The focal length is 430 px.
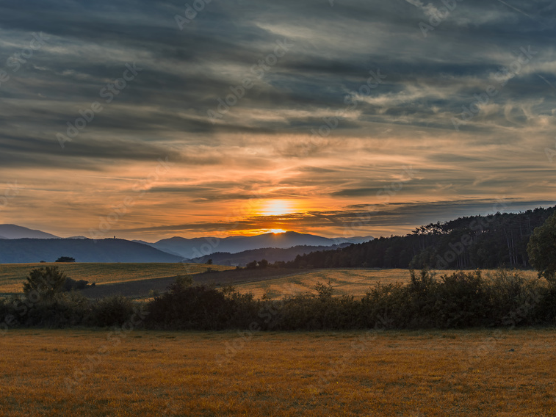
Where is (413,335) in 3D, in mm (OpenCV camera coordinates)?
(7297, 6844, 22870)

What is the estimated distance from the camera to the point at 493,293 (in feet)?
82.8

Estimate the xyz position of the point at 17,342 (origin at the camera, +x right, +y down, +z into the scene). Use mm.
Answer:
(-13648, 7067, 23020)

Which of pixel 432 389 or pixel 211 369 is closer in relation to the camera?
pixel 432 389

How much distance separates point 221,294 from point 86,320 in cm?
1029

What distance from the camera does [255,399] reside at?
1007 cm

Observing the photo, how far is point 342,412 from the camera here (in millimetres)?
9058

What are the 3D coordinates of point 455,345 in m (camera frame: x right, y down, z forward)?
(7.77, 6.02, 18.53)

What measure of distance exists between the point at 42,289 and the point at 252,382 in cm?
3543

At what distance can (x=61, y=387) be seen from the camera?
37.6 feet

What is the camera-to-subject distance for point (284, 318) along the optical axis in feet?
89.9

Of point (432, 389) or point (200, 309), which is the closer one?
point (432, 389)

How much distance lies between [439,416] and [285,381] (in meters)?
4.52

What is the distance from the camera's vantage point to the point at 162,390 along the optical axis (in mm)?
11025

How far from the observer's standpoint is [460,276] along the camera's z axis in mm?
26314

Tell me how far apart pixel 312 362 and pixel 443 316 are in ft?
42.1

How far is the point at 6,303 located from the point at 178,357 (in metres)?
24.0

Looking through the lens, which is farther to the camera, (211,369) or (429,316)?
(429,316)

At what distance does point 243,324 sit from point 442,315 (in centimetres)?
1256

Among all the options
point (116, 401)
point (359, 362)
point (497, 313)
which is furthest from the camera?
point (497, 313)

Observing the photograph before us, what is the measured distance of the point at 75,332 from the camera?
29.0m

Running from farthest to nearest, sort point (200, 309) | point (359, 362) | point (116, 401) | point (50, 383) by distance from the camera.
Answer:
1. point (200, 309)
2. point (359, 362)
3. point (50, 383)
4. point (116, 401)

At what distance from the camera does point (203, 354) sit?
17.9m
